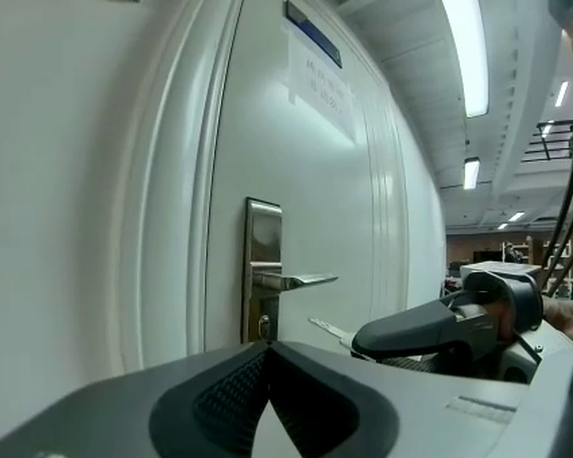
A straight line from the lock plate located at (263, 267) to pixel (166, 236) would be 14.8 centimetres long.
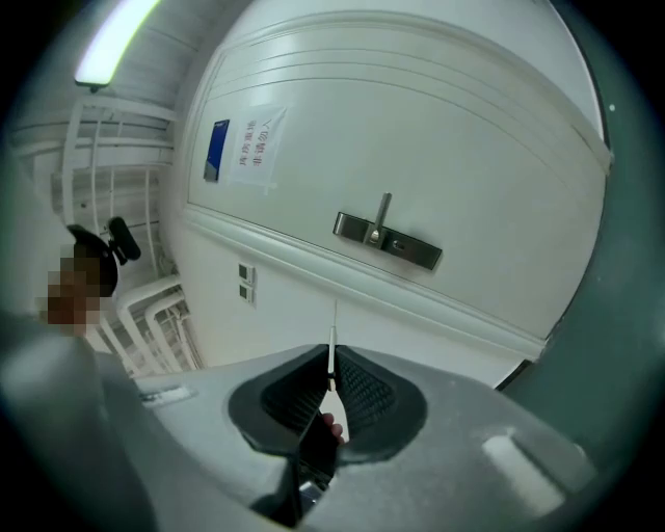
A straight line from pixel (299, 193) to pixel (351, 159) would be 18.7 centimetres long.
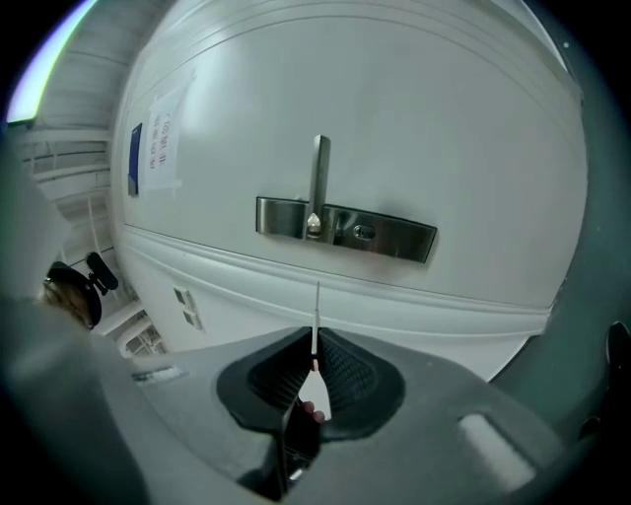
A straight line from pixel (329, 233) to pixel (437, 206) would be 18.4 centimetres long.
